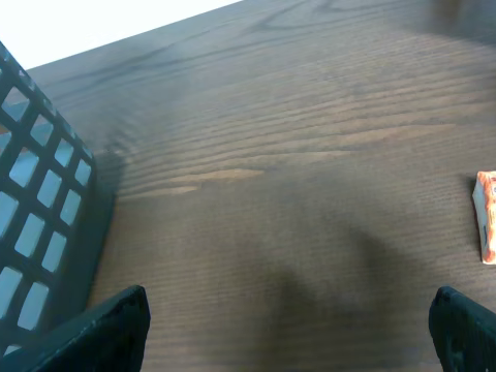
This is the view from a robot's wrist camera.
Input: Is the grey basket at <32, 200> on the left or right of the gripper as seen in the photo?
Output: left
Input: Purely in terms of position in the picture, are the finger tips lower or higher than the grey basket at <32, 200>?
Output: lower
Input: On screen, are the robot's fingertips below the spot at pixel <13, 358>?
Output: no
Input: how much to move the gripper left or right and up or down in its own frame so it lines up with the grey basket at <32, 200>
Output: left 6.2 inches / down 1.1 inches
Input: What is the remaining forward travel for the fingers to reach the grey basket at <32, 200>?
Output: 4.4 inches
